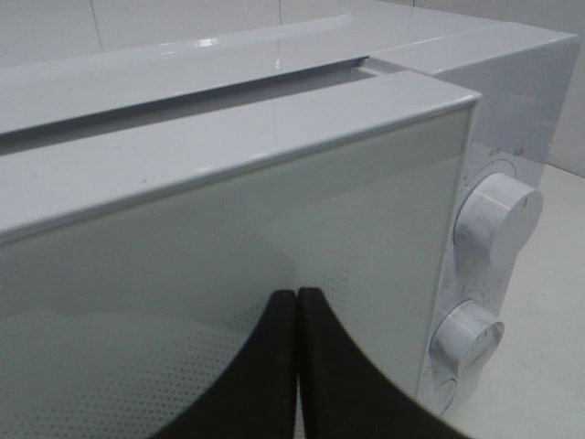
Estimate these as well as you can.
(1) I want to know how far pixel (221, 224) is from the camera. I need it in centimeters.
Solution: Depth: 10.4 cm.
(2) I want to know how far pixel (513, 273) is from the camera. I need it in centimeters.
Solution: Depth: 49.1 cm.
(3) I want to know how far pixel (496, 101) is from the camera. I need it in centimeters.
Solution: Depth: 19.1 cm.
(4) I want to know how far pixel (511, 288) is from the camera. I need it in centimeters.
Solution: Depth: 47.3 cm.
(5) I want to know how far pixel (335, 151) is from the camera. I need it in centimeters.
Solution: Depth: 11.4 cm.
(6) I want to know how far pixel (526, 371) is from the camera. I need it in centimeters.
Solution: Depth: 38.8 cm.
